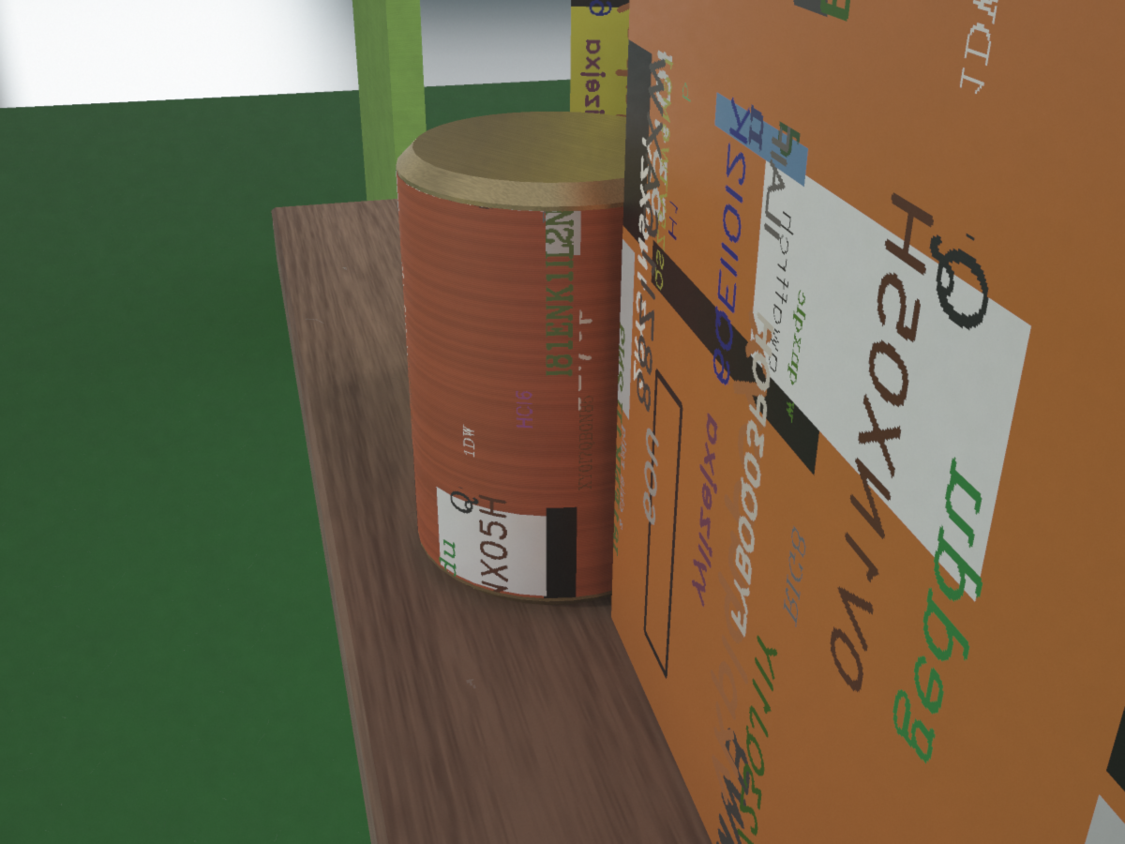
the can at <516, 348> depth from viewpoint: 26.6 cm
closest to lens, the spot at <560, 231> or the spot at <271, 569>: The spot at <560, 231>
direct distance the spot at <271, 569>–the can at <516, 348>: 149.8 cm
the spot at <766, 414> z-depth: 18.2 cm
the spot at <1078, 268>-the spot at <612, 299> closer to camera: The spot at <1078, 268>
the spot at <706, 56>/the spot at <585, 271> closer to camera: The spot at <706, 56>
3D dist the spot at <766, 414> to the spot at <560, 231>: 8.7 cm
